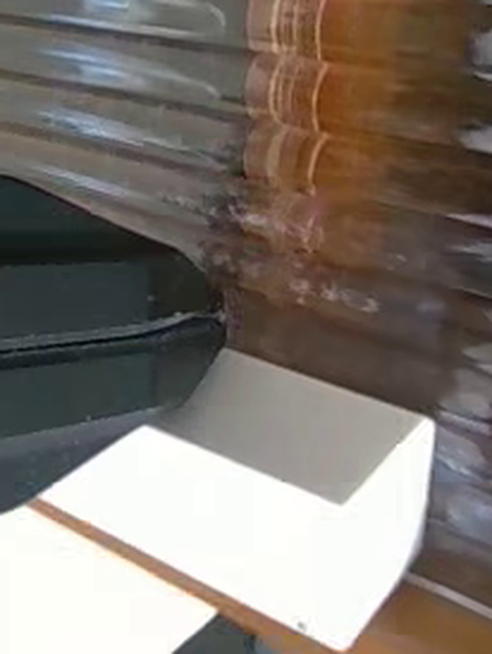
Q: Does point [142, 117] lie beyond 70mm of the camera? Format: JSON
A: {"answer": true}
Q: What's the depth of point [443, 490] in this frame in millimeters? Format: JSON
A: {"answer_mm": 107}
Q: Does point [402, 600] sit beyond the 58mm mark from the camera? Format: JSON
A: {"answer": true}
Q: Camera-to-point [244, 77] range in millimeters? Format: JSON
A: {"answer_mm": 106}
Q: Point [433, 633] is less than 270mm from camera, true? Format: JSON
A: {"answer": true}
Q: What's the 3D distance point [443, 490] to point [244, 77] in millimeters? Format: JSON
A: {"answer_mm": 52}
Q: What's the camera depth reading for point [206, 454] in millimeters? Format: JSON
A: {"answer_mm": 94}
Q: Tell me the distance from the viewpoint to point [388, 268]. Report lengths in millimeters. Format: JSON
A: {"answer_mm": 103}
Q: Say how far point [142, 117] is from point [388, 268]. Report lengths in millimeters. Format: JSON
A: {"answer_mm": 39}
